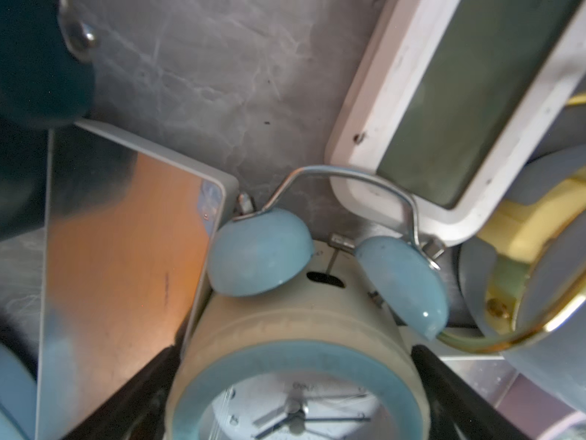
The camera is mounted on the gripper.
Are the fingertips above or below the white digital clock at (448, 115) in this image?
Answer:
below
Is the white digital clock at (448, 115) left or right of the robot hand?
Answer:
right
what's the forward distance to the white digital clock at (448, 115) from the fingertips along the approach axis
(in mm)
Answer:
roughly 14 mm
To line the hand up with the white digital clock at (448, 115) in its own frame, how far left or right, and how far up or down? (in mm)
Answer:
43 mm to the right, 81 mm up
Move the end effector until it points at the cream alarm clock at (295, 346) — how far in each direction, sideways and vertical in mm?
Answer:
1 mm to the left, 33 mm up
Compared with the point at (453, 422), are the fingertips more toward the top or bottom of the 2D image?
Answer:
top
